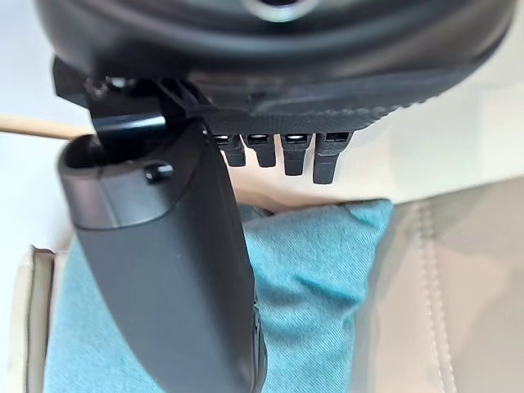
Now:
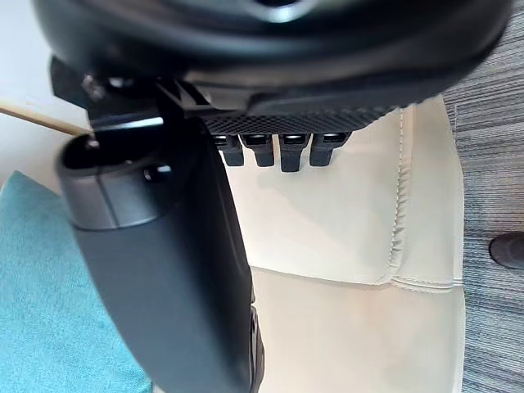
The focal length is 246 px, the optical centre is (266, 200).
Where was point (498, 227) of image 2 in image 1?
out of view
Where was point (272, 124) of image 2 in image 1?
on the gripper
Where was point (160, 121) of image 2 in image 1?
on the gripper
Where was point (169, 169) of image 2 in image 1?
on the gripper
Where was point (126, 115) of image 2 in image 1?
on the gripper
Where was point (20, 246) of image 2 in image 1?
hidden
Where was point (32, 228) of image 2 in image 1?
hidden
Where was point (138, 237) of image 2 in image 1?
on the gripper
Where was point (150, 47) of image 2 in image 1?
on the gripper
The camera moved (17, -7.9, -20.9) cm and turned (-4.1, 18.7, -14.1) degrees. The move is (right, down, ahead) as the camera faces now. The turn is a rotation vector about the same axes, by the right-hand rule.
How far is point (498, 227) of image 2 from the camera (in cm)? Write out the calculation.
Same point in image 1: out of view, so can't triangulate
Estimated depth ≈ 46.8 cm
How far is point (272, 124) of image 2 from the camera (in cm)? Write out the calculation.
Same point in image 1: it moves with the camera, so can't triangulate
Estimated depth ≈ 7.6 cm
